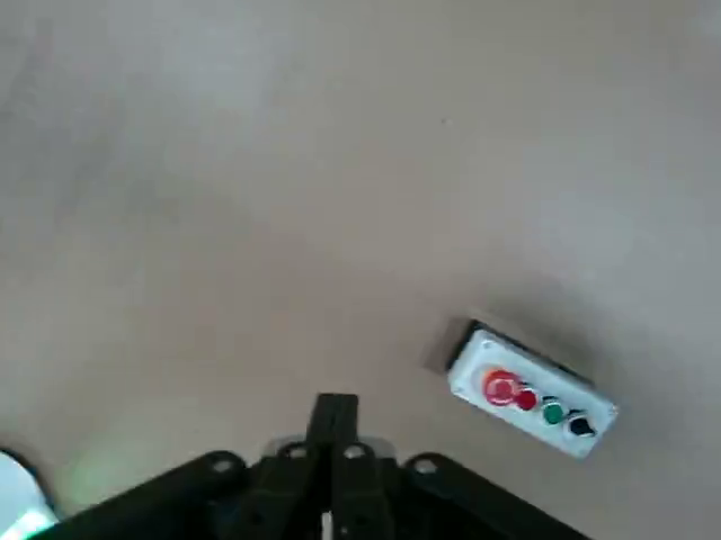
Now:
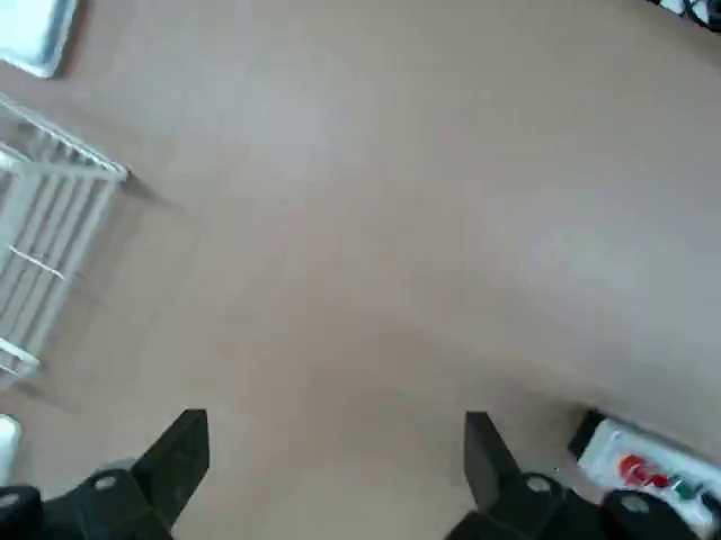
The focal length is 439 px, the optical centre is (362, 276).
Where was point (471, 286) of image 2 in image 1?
[347, 152]
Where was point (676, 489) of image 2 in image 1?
[543, 412]
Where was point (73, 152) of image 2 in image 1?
out of view
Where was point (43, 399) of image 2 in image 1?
out of view
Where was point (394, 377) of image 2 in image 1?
[251, 253]
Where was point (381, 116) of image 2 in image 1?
out of view
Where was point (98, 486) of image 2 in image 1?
on the gripper
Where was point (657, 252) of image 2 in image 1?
[572, 138]
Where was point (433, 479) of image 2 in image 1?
[288, 379]
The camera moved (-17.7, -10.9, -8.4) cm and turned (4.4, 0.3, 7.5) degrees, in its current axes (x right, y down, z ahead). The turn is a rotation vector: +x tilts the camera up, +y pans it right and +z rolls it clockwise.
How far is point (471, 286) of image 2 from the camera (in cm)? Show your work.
In image 1: (347, 152)
Lens distortion: small
With the camera's turn undone = (347, 152) rotated by (-4.4, -0.3, -7.5) degrees = (331, 191)
Parallax in x = 331 - 471 = -140 px
Pixels from centre = 331 - 362 = -31 px
Depth = (focal length * move right - pixels from centre * move ahead) / parallax = (439 * (-17.7) - (-31) * (-8.4)) / (-140) = (-7770.3 - 260.4) / (-140) = -8030.7 / (-140) = 57.4 cm
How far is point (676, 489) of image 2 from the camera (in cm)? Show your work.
In image 1: (543, 412)
Lens distortion: small
With the camera's turn undone = (543, 412) rotated by (-4.4, -0.3, -7.5) degrees = (564, 424)
Parallax in x = 564 - 676 = -112 px
Pixels from centre = 564 - 362 = 202 px
Depth = (focal length * move right - pixels from centre * move ahead) / parallax = (439 * (-17.7) - 202 * (-8.4)) / (-112) = (-7770.3 - (-1696.8)) / (-112) = -6073.5 / (-112) = 54.2 cm
